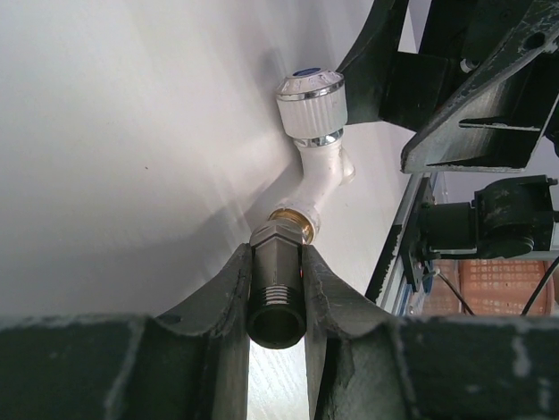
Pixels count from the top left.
Which has the larger distance to the camera, point (162,281) or point (339,234)? Use a full sentence. When point (162,281) and point (339,234) are compared by camera distance, the farther is point (339,234).
Tell me how far it is between point (162,281) and point (423,276). Tell me briefly. The Euclidean distance from point (162,281) to point (423,276) measures 44.7 centimeters.
distance from camera to point (465,163)? Tell me briefly. The photo places point (465,163) at a depth of 18.2 centimeters.
Between point (423,276) and point (45,17), which is nearer the lens? Use a full sentence. In the comparison between point (45,17) and point (423,276), the closer to the camera is point (45,17).
